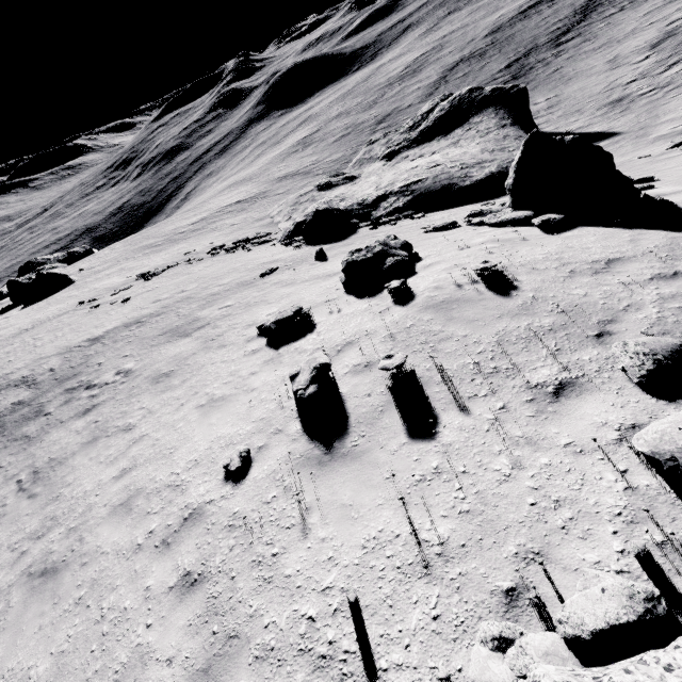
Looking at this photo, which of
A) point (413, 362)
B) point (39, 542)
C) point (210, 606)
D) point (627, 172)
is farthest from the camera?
point (627, 172)

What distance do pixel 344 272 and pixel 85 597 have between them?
344 inches

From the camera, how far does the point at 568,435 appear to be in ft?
13.2

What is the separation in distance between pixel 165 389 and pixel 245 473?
241 inches

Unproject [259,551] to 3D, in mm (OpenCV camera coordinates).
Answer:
(-1017, 2625, 4254)

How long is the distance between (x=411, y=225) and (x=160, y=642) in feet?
59.4

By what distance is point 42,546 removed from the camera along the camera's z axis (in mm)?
6875

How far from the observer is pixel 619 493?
3.26 metres

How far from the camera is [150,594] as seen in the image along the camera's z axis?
4.66m

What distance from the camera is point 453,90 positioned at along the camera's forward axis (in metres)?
52.5

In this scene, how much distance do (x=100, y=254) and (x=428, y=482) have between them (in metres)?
63.3

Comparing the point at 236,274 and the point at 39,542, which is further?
the point at 236,274

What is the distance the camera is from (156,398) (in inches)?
399

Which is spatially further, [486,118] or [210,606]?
[486,118]

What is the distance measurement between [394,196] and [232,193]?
4321 cm

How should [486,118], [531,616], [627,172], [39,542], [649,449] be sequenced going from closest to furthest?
[531,616] → [649,449] → [39,542] → [627,172] → [486,118]

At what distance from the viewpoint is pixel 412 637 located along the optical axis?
114 inches

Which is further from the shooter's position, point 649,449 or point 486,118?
point 486,118

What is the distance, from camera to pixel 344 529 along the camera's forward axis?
4.05 metres

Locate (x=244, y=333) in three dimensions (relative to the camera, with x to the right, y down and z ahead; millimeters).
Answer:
(-3213, -266, 11359)

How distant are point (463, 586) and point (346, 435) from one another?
2.63 metres

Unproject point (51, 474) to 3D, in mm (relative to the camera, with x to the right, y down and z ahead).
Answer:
(-7769, 3591, 9156)

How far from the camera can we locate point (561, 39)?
1837 inches
